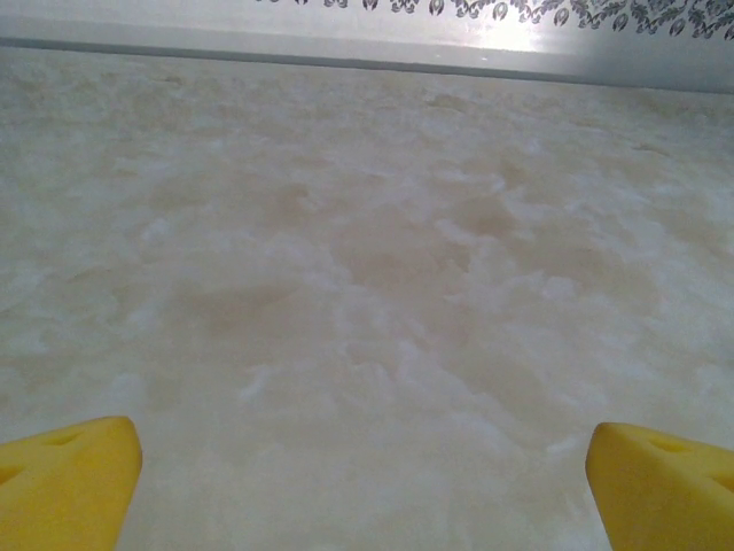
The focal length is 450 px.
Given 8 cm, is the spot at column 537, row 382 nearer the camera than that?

no

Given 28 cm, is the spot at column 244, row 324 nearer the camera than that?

yes

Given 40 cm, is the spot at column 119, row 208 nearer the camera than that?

yes

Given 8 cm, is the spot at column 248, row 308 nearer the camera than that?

no

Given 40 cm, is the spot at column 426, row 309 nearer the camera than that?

yes

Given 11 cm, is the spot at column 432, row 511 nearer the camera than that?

no

